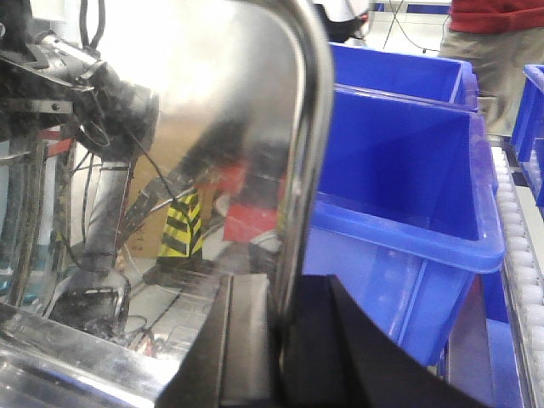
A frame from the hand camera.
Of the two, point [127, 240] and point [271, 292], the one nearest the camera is point [271, 292].
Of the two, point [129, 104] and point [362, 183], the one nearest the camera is point [129, 104].
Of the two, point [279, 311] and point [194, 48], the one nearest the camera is point [279, 311].
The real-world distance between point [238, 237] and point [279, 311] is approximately 8.1 cm.
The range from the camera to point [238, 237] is 18.2 cm.
